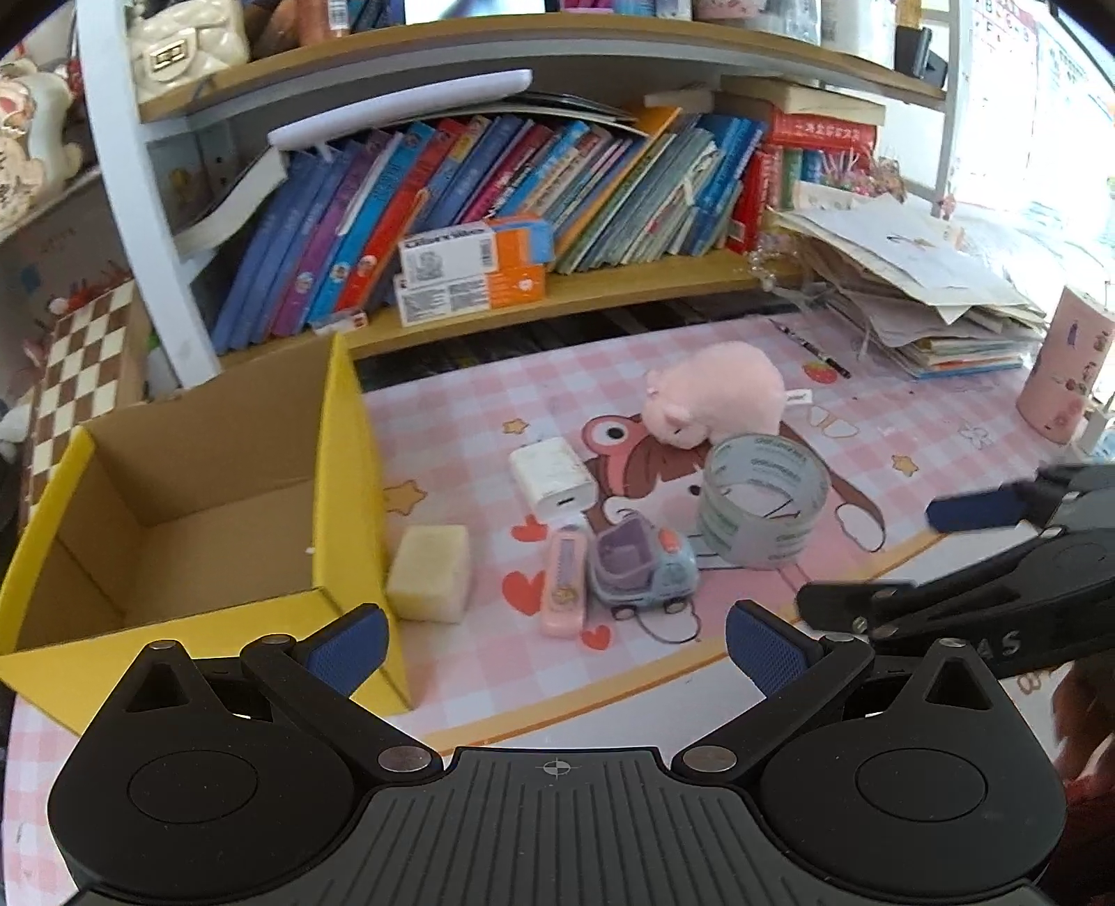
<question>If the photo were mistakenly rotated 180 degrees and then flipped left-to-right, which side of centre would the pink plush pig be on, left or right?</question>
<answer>Right.</answer>
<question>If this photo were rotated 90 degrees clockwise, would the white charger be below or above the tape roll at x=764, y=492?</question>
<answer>Above.</answer>
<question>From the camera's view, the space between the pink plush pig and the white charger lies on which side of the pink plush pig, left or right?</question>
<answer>Left.</answer>
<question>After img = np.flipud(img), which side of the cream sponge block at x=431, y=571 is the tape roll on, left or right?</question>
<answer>Right.</answer>
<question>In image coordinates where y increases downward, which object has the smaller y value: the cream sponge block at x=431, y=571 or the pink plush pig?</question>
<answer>The pink plush pig.</answer>
